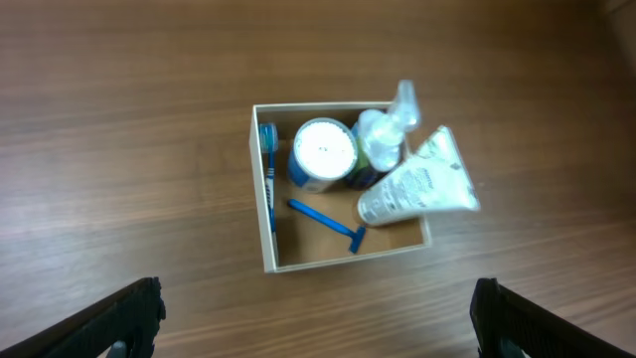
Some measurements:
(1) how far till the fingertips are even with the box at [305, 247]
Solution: 0.279 meters
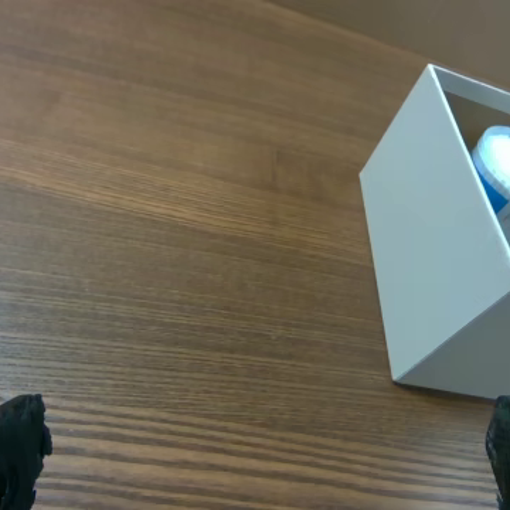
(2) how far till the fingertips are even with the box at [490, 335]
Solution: 0.112 meters
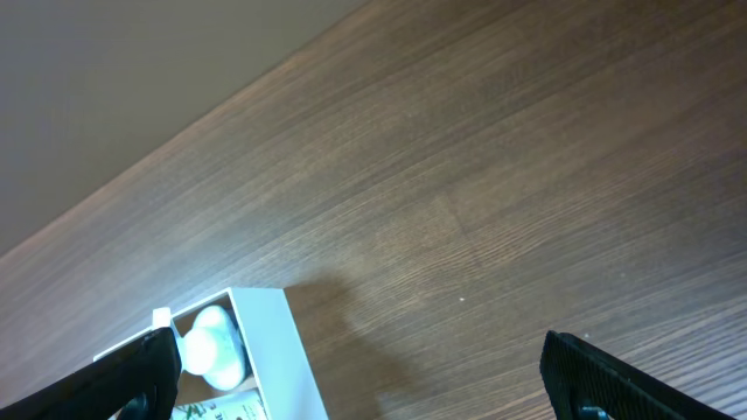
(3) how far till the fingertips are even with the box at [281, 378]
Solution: 0.194 meters
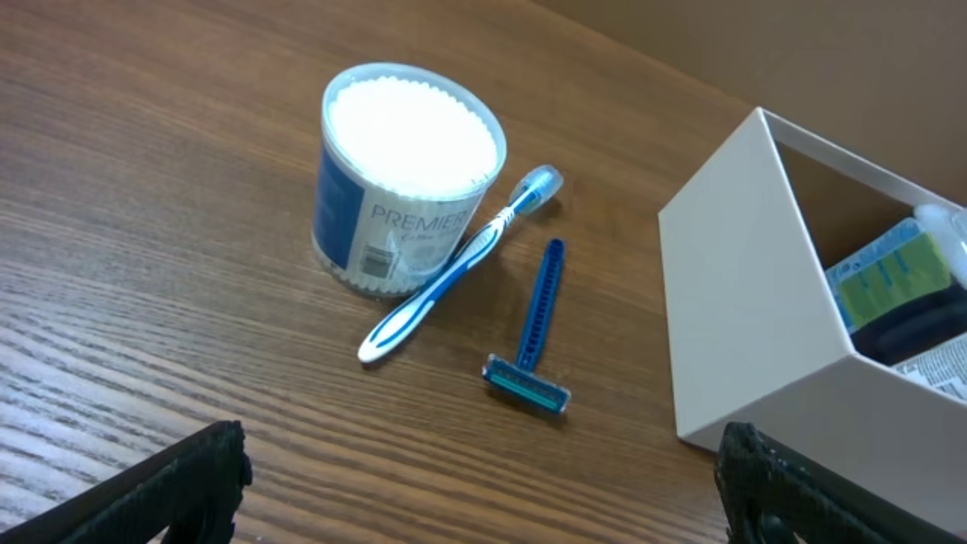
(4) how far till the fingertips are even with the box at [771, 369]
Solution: 0.107 meters
